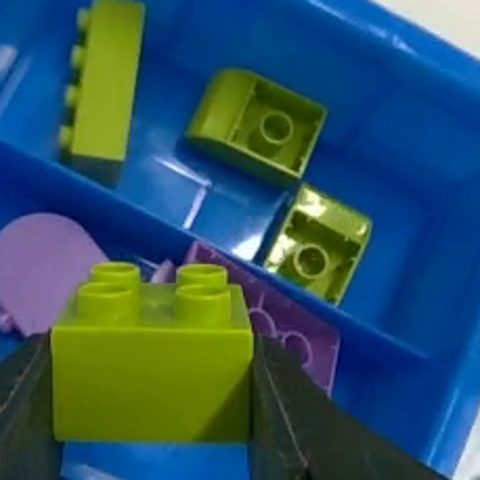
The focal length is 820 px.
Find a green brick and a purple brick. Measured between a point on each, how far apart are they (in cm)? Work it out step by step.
Green brick: at (154, 359), depth ≈ 12.8 cm
Purple brick: at (275, 317), depth ≈ 27.5 cm
Gap in the image plane ≈ 3.4 cm
Depth gap = 27.5 − 12.8 = 14.7 cm
Total distance = √(gap in the image plane² + depth gap²) = √(3.4² + 14.7²) = 15.1 cm
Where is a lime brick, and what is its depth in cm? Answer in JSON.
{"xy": [93, 139], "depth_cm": 29.0}
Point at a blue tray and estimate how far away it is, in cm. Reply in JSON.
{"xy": [439, 145], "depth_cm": 30.4}
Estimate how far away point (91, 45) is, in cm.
29.9
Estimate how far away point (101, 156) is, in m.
0.289
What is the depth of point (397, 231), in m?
0.336
